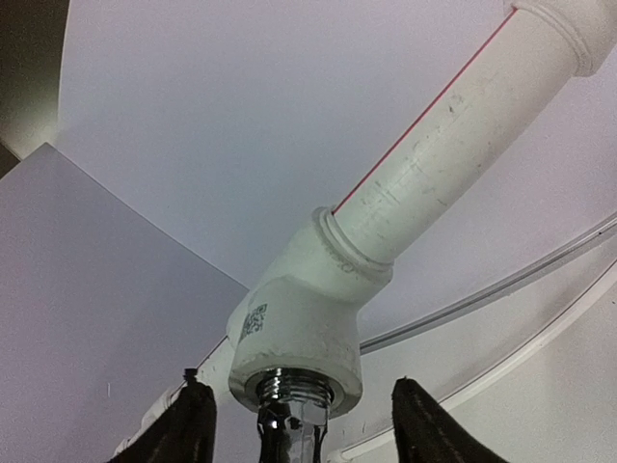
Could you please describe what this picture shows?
A white plastic pipe with a red stripe runs diagonally into a white fitting with a shiny threaded metal piece at its lower end, seen against pale walls with two dark gripper fingers at the bottom.

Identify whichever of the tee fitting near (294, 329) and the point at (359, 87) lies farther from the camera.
The point at (359, 87)

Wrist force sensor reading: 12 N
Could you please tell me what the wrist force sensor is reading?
12 N

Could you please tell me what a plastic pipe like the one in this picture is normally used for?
Carrying water

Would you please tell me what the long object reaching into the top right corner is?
A white plastic pipe

